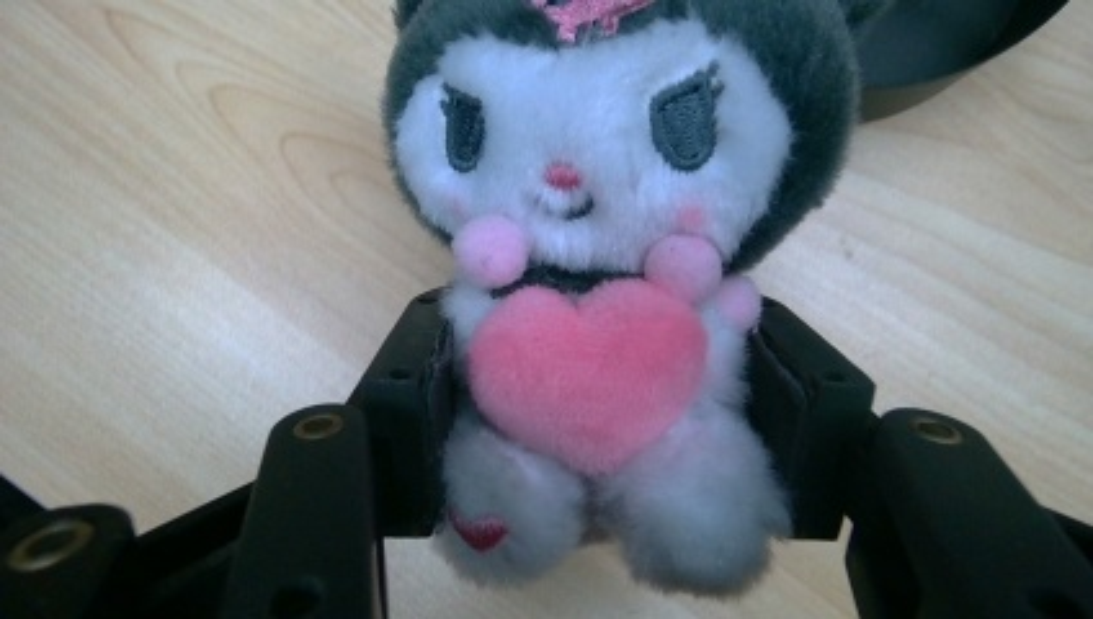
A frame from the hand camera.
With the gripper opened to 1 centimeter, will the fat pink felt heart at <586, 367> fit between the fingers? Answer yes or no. no
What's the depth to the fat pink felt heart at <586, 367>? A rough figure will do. Estimated at 6 centimeters.
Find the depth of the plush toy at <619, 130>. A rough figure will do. Approximately 6 centimeters.
